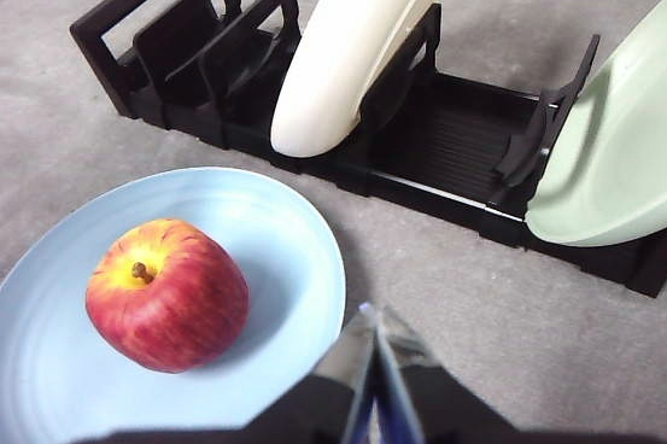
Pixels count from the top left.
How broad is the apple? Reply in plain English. 2.9 inches wide.
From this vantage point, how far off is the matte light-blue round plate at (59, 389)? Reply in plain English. It's 11.3 inches away.
